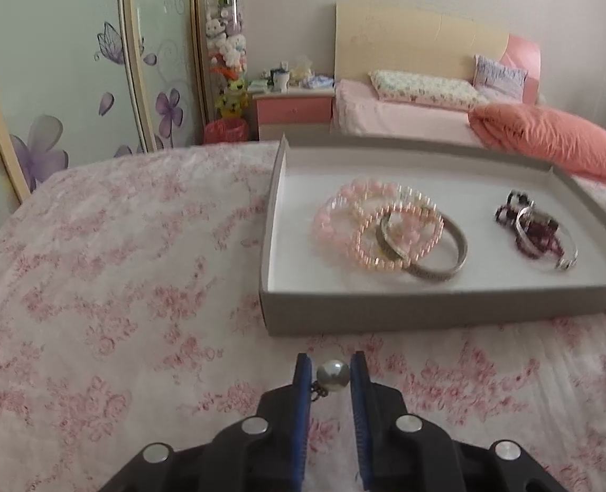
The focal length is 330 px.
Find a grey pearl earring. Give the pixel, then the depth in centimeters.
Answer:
(333, 376), 11.7 centimeters

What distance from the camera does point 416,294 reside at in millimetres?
146

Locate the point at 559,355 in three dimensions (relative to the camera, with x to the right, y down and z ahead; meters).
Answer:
(0.158, 0.064, 0.146)

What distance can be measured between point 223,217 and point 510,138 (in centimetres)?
120.3

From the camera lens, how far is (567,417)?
11.5 centimetres

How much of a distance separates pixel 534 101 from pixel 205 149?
2450 millimetres

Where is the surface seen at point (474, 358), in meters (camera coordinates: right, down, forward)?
(0.094, 0.060, 0.153)

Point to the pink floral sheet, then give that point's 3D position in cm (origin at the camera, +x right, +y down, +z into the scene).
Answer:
(121,362), at (-10.6, 6.3, 15.7)

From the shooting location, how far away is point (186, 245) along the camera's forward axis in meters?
0.23

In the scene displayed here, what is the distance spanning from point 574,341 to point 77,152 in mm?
1265

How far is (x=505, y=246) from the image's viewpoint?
0.22 m

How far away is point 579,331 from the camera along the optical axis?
15.7 cm

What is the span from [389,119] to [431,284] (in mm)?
1344

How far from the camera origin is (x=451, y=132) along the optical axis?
1269mm

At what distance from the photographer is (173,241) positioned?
24.0cm

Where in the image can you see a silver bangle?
(438, 267)

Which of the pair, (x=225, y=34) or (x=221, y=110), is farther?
(x=221, y=110)

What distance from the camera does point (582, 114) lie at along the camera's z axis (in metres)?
1.85

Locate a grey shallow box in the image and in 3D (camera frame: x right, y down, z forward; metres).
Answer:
(438, 310), at (0.070, 0.032, 0.155)

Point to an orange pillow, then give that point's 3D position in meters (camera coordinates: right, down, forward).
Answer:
(555, 141), at (0.904, -0.423, 0.883)

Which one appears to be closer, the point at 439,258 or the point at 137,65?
the point at 439,258

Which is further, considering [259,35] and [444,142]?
[259,35]
